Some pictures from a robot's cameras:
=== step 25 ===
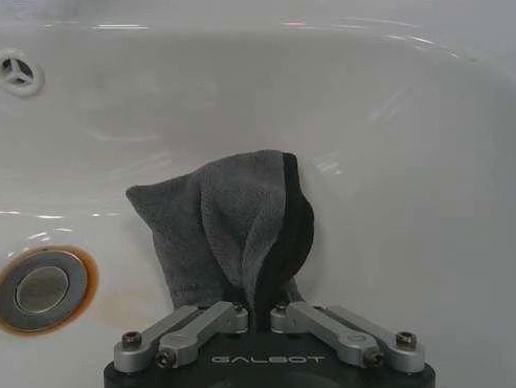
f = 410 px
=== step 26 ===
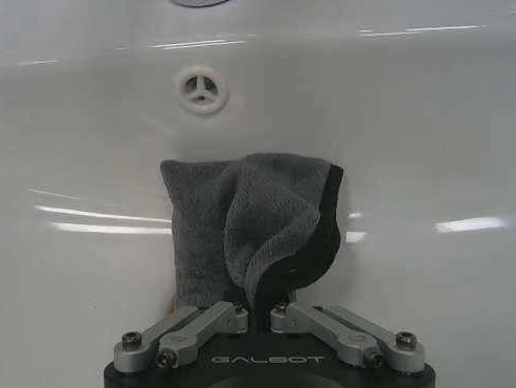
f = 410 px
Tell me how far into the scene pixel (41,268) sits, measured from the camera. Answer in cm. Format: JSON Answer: {"estimate_cm": 25.5}
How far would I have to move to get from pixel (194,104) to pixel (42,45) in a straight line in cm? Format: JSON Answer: {"estimate_cm": 9.0}
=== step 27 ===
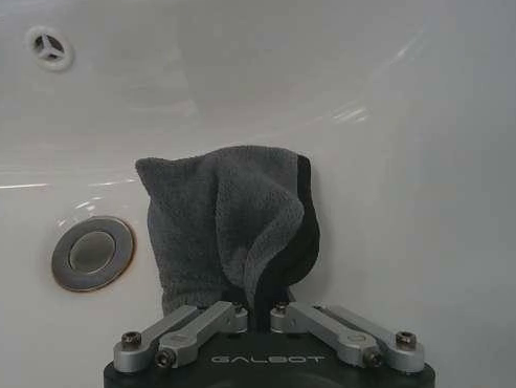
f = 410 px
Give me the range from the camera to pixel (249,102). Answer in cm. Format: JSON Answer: {"estimate_cm": 25.4}
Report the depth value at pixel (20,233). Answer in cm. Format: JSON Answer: {"estimate_cm": 27.8}
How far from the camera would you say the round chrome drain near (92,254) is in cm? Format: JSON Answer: {"estimate_cm": 26.8}
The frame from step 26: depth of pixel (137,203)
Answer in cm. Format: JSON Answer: {"estimate_cm": 25.2}
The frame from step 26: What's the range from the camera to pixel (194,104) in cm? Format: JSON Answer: {"estimate_cm": 21.5}
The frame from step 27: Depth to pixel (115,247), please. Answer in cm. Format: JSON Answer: {"estimate_cm": 26.8}
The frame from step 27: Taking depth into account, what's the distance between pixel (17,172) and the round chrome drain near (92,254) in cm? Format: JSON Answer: {"estimate_cm": 8.5}
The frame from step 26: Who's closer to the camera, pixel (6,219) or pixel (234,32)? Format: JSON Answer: {"estimate": "pixel (234,32)"}
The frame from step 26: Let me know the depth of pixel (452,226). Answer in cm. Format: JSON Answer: {"estimate_cm": 22.1}
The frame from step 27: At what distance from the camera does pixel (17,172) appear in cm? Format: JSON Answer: {"estimate_cm": 28.3}
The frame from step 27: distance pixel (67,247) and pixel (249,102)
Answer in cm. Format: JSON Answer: {"estimate_cm": 15.8}
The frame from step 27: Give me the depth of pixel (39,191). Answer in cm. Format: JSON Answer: {"estimate_cm": 28.3}
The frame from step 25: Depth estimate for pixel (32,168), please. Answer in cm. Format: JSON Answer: {"estimate_cm": 25.6}
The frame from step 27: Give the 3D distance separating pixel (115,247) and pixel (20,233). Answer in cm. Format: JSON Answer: {"estimate_cm": 7.4}
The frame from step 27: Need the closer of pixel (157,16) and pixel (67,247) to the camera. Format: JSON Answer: {"estimate": "pixel (157,16)"}
